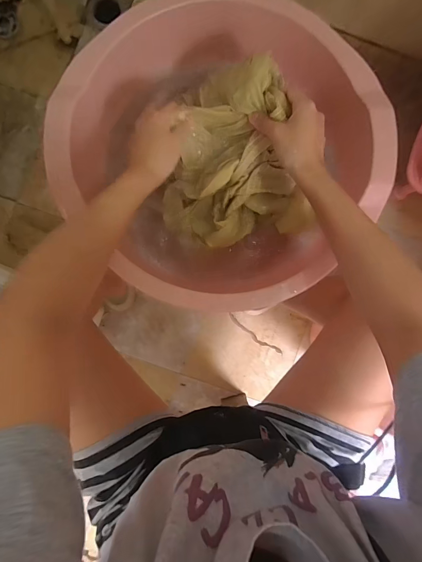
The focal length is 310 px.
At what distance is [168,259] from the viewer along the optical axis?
0.50 meters

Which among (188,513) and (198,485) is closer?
(188,513)

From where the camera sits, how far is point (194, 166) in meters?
0.46

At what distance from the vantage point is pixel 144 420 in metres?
0.47

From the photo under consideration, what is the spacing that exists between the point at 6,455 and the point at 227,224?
36.3cm

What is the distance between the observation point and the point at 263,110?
15.60 inches

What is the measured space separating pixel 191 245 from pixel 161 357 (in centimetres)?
49.0

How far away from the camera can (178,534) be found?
20.6cm

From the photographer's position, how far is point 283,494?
266 millimetres

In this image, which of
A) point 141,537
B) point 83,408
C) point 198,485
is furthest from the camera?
point 83,408

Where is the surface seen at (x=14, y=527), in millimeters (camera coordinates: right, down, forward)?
(-103, 129, 161)

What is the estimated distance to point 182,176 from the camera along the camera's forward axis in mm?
467

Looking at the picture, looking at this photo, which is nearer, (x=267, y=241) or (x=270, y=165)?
(x=270, y=165)

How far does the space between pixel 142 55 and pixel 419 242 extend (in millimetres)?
841

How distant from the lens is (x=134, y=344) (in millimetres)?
901

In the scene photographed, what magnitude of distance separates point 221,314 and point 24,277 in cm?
67.1

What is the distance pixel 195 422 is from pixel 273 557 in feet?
0.90

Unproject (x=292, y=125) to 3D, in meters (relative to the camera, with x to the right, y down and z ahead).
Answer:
(0.097, -0.186, 0.370)

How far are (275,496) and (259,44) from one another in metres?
0.57

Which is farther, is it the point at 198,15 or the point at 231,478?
the point at 198,15

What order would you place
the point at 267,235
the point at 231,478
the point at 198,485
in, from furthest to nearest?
the point at 267,235 → the point at 231,478 → the point at 198,485

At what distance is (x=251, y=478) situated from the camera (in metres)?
0.30

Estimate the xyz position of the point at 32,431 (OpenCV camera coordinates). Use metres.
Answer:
(-0.113, 0.095, 0.195)
